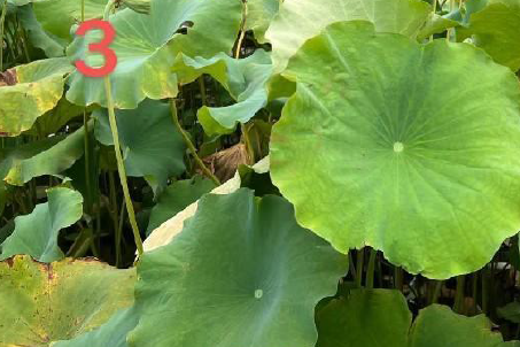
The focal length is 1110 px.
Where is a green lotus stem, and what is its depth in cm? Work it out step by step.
Position in the image: (119, 164)
Endpoints: (106, 75), (140, 254)
Apparent size = sqrt((140 - 106)^2 + (254 - 75)^2) = 182 px
Real size ≈ 34.9 cm
Depth = focal length * real size / apparent size = 1110 * 34.9 / 182 = 212.9 cm
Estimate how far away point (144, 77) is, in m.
2.363
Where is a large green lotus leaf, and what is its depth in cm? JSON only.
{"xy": [405, 148], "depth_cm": 194.8}
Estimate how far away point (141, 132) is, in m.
2.712
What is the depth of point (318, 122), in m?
1.922
